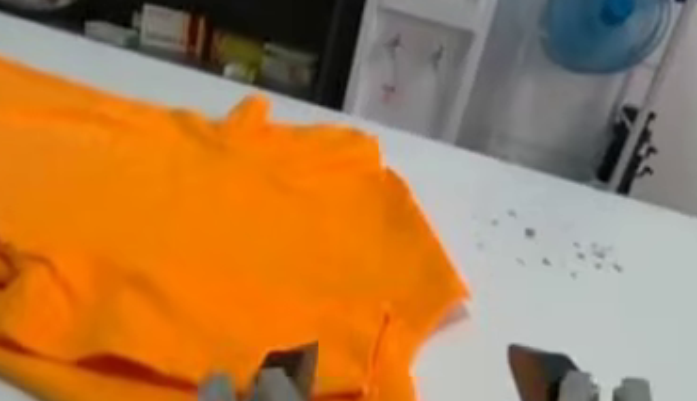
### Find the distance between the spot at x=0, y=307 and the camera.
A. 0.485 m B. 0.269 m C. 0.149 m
B.

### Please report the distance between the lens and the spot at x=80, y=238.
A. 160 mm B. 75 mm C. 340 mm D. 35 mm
C.

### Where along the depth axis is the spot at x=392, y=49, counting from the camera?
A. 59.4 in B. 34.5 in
A.

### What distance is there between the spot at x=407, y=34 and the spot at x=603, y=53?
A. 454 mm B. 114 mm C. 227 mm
A.

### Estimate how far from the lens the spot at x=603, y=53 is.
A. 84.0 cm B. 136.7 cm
B.

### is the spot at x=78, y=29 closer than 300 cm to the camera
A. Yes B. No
A.

